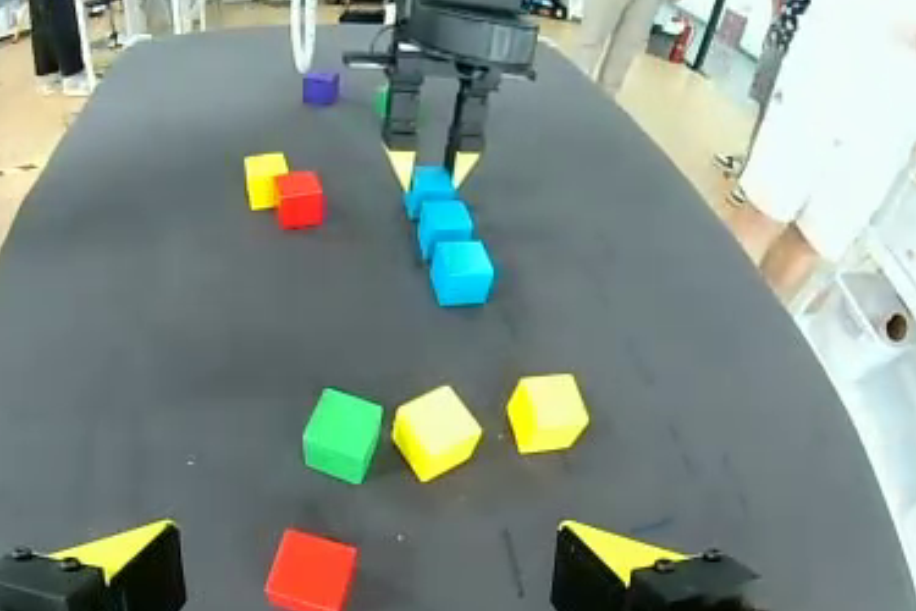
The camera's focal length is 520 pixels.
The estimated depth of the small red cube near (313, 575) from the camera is 7.5 inches.
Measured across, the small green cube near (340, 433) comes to 1.3 inches.
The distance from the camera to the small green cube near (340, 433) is 9.1 inches.
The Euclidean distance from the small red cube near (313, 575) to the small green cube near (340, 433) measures 2.6 inches.
